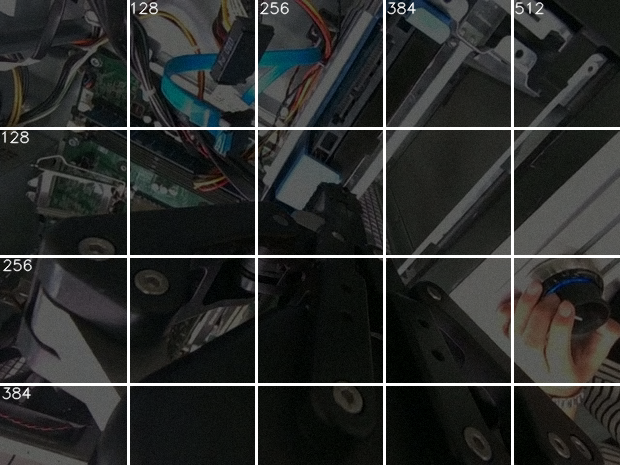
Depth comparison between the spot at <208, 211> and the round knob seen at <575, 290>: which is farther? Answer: the round knob seen at <575, 290>
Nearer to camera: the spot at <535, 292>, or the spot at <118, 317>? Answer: the spot at <118, 317>
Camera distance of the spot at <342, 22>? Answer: about 23.1 centimeters
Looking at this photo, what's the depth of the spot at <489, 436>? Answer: about 6.8 centimeters
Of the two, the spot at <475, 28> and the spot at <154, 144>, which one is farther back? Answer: the spot at <154, 144>
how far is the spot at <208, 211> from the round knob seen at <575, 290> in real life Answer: about 38.9 centimeters
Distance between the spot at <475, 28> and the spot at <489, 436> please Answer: about 14.4 centimeters
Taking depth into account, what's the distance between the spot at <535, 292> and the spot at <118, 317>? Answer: about 40.3 centimeters
